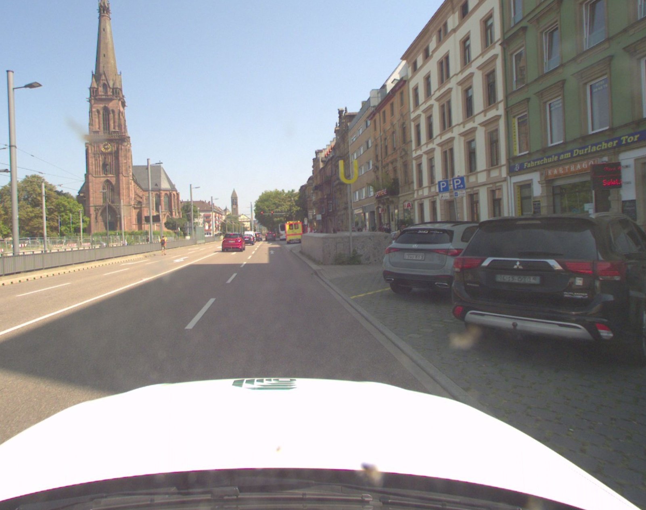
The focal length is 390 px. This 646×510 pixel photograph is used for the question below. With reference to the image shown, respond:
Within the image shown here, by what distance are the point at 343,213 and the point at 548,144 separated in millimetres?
49760

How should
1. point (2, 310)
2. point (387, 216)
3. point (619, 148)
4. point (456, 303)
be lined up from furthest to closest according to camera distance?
1. point (387, 216)
2. point (619, 148)
3. point (2, 310)
4. point (456, 303)

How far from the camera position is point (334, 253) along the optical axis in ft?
56.8

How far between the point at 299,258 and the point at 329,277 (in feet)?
34.5

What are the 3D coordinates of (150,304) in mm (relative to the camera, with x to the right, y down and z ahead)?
(-3736, 1071, 7977)

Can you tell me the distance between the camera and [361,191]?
2284 inches

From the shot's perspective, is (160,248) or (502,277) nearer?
(502,277)

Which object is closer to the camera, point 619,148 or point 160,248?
point 619,148

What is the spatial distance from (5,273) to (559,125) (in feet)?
93.1

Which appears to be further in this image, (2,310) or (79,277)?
(79,277)

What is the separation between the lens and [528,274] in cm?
474

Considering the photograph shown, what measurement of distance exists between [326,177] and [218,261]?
6146cm

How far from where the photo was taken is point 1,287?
12.9 m

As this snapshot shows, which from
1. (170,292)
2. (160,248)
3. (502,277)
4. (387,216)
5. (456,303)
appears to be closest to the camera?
(502,277)

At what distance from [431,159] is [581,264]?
31.1m

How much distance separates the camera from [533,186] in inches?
860

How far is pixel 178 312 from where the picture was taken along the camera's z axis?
7353mm

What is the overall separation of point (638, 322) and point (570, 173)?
667 inches

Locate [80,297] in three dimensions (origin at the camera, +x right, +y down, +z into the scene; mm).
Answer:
(-6131, 1083, 9089)

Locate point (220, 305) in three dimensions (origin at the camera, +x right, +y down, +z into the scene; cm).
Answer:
(-222, 105, 809)

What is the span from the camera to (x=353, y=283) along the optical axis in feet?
38.0

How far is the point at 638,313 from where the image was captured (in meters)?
4.46

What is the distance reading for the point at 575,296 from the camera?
4.47 metres
